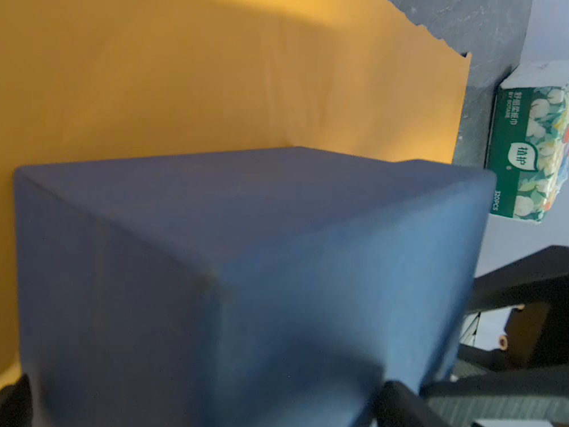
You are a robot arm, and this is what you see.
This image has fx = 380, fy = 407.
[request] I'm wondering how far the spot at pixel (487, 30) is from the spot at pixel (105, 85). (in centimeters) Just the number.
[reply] 38.1
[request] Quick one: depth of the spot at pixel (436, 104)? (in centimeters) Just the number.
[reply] 32.1
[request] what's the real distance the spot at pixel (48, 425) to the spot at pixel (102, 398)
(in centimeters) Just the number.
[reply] 3.2
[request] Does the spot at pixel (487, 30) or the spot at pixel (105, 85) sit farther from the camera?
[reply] spot at pixel (487, 30)
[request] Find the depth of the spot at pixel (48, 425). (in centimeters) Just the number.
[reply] 8.4
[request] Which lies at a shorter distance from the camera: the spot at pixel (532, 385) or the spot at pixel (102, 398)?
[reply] spot at pixel (102, 398)
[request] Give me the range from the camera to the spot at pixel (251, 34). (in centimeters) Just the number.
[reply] 14.3
